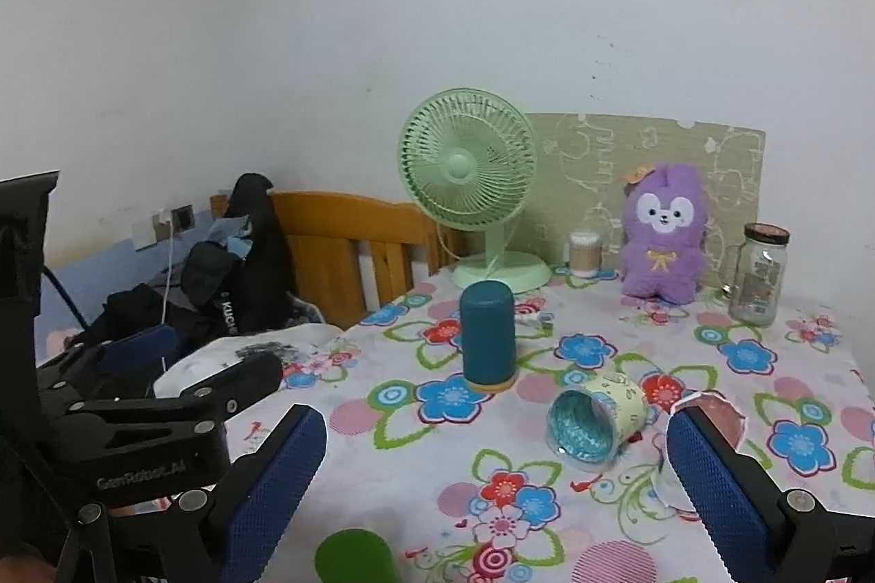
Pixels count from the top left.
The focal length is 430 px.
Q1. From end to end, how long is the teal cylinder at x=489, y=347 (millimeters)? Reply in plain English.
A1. close to 116mm

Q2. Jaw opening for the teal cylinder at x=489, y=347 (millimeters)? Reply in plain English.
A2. It's about 54mm across.

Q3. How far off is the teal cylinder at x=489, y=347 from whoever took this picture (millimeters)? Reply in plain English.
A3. I'd say 422mm.

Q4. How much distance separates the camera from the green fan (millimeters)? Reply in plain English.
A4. The green fan sits about 563mm away.

